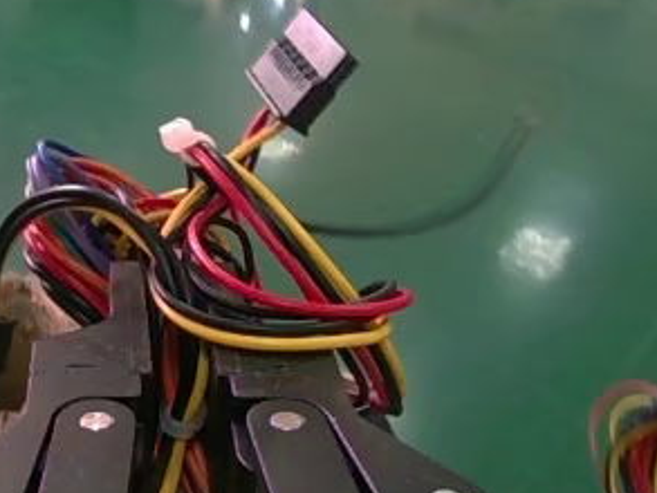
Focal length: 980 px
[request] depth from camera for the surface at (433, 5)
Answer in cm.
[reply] 417.2 cm.
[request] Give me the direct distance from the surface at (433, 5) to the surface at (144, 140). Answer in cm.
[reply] 163.4 cm.
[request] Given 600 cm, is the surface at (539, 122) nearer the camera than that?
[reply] Yes.
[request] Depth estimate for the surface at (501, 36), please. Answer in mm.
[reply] 3962 mm.
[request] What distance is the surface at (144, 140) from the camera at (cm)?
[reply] 302.4 cm.
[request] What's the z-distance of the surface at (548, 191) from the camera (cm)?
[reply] 303.5 cm.
